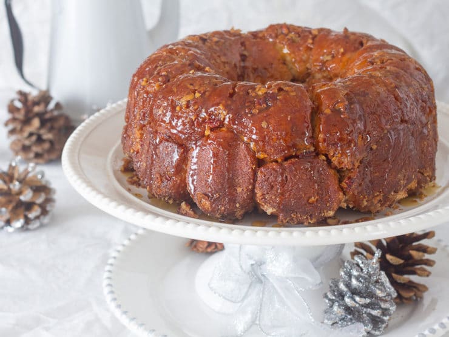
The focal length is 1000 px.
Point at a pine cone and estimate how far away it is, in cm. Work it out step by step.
Pixel: (402, 262)
Edge pixels: (379, 239), (428, 289)
Span in the image = sqrt((428 - 379)**2 + (289 - 239)**2) = 70 px
Physical span ~ 6.1 cm
Depth = focal length * physical span / span in the image = 1000 * 6.1 / 70 = 87.1 cm
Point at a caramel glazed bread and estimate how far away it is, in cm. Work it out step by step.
Pixel: (282, 124)
Edge pixels: (127, 121), (435, 126)
Span in the image = sqrt((435 - 127)**2 + (126 - 121)**2) = 308 px
Physical span ~ 23.3 cm
Depth = focal length * physical span / span in the image = 1000 * 23.3 / 308 = 75.6 cm
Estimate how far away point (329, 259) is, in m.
0.860
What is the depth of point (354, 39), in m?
0.870
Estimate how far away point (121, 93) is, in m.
1.108
